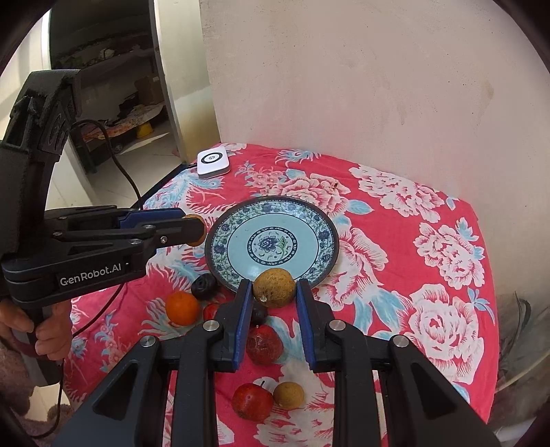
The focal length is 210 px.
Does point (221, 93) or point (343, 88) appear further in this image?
point (221, 93)

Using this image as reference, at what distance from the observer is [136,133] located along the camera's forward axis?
7.266ft

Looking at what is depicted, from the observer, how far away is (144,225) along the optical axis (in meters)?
0.118

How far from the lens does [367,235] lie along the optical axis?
0.808 ft

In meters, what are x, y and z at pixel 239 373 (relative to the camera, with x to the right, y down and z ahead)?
(-0.031, 0.121, 0.151)

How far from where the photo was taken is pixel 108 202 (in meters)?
1.290

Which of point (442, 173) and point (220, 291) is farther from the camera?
point (442, 173)

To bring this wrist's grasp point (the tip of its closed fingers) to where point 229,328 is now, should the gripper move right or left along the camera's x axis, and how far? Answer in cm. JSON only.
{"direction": "left", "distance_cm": 2.0}

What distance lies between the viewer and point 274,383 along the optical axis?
14.4 cm

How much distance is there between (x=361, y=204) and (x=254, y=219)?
0.503 ft

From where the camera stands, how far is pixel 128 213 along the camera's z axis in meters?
0.138

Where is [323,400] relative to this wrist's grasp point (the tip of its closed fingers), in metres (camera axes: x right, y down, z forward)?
(0.038, 0.101, 0.001)

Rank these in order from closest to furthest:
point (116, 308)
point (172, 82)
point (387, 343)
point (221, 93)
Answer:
point (387, 343)
point (116, 308)
point (221, 93)
point (172, 82)

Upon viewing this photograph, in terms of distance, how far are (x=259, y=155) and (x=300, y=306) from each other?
35.0 centimetres

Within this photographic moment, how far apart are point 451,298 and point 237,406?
0.244m

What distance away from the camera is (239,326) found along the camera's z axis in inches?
3.17

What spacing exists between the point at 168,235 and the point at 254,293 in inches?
2.67

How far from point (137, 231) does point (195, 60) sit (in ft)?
5.332

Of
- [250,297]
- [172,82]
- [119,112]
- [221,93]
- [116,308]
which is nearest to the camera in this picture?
[250,297]

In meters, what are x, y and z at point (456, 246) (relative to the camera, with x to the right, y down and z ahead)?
(0.260, 0.021, 0.221)

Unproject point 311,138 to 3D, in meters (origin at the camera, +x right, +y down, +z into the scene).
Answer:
(0.067, -0.173, 0.363)

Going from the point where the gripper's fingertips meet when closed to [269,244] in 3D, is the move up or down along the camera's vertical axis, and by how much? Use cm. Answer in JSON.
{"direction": "up", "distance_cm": 2.2}

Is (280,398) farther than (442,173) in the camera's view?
No

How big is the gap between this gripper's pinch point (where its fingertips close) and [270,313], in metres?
0.072

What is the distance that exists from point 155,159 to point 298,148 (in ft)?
5.902

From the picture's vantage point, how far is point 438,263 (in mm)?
207

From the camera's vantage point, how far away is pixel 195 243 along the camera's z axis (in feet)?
0.501
